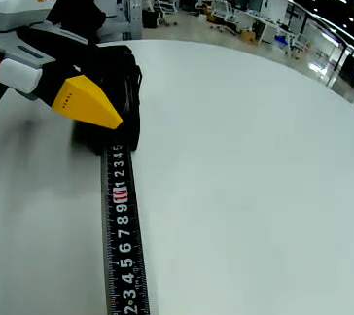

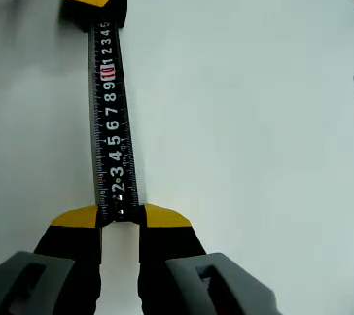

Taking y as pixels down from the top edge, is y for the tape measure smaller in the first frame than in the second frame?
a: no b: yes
a

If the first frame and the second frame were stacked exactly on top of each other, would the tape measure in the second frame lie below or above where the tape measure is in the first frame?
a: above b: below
a

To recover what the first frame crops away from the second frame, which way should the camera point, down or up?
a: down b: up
a

